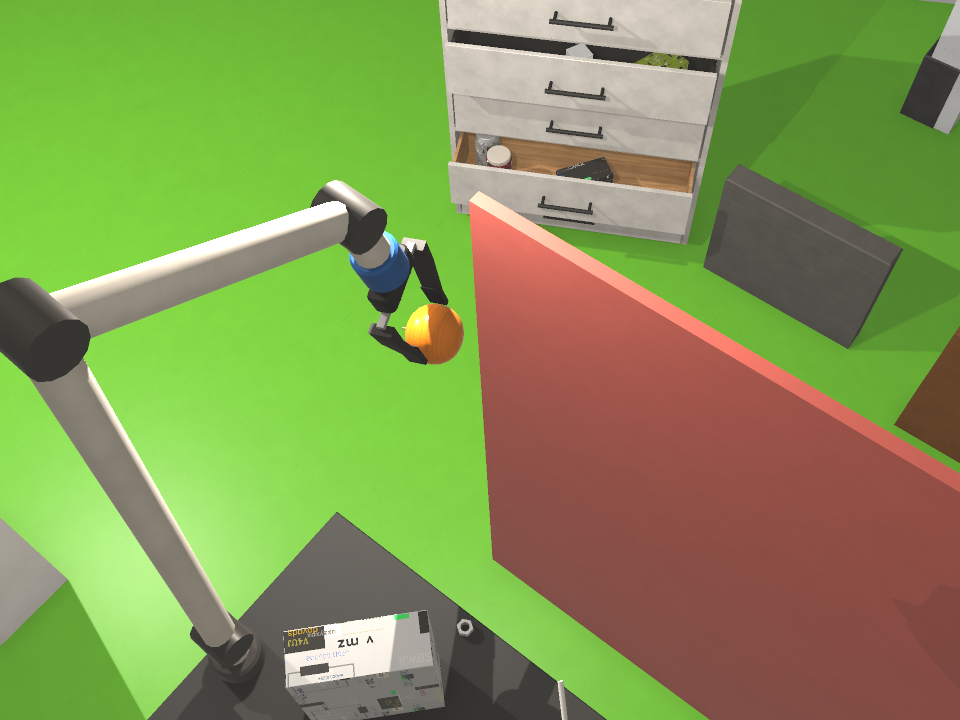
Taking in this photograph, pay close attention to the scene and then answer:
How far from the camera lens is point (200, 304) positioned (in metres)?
2.807

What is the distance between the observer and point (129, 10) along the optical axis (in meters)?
3.439

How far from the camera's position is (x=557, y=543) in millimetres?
2021

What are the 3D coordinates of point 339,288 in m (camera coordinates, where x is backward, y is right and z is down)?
(-2.819, -0.386, -0.196)

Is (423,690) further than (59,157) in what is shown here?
No

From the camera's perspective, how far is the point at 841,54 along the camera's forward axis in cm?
322.0

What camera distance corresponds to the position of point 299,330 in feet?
9.029

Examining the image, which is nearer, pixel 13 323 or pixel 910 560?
pixel 13 323

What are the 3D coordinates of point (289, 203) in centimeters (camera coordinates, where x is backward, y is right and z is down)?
(-298.2, -55.3, -45.4)

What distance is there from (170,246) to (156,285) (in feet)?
7.297

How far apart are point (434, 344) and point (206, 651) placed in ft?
1.545

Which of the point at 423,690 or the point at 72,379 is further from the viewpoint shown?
the point at 423,690

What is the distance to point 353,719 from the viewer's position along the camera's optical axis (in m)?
1.305

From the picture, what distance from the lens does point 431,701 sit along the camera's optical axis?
1283mm

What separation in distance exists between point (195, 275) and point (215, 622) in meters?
0.526

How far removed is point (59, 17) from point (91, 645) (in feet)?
7.118

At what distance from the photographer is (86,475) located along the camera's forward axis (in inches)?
100.40
